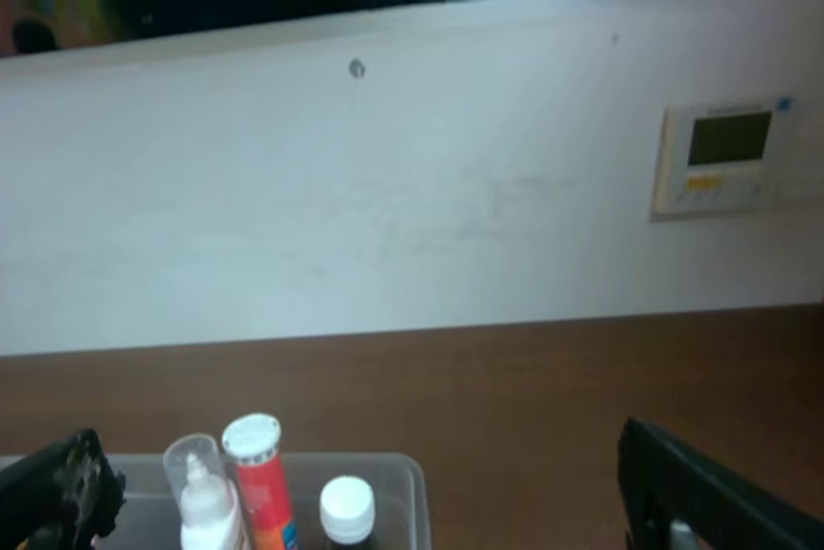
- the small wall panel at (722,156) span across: 13.3 centimeters.
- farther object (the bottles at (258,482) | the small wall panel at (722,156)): The small wall panel.
